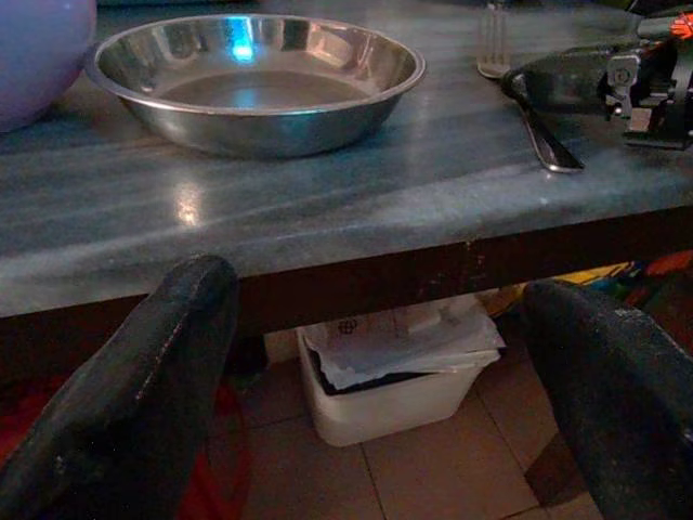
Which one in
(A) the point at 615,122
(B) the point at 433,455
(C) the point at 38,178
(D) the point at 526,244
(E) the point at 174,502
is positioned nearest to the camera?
(E) the point at 174,502

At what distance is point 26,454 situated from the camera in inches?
2.10

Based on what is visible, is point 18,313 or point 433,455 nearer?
point 18,313

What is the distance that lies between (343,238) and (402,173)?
1.82 inches

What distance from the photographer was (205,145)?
187mm

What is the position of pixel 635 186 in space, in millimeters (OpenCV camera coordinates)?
(131, -33, 201)

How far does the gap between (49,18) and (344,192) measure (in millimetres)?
133

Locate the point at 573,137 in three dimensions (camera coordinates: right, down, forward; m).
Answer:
(0.116, -0.064, 0.228)

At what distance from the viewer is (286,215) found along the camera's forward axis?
16.6cm

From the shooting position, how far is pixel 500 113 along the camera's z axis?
0.245 m

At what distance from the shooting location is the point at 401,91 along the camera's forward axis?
190mm

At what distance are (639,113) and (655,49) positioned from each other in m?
0.027

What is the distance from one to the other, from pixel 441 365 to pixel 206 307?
2.134 ft

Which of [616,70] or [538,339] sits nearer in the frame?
[538,339]

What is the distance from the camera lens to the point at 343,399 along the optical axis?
673mm

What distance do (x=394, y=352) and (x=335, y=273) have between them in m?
0.515

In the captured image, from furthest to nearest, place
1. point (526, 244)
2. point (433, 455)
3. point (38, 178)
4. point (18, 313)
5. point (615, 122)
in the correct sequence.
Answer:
point (433, 455), point (615, 122), point (526, 244), point (38, 178), point (18, 313)

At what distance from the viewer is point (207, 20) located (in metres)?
0.250

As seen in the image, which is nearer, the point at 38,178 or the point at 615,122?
the point at 38,178

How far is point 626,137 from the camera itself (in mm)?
220

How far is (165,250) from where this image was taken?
0.483ft

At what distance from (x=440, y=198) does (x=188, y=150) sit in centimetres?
11.3

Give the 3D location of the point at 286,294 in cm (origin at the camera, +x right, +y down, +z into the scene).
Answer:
(-2.6, 1.4, 17.7)
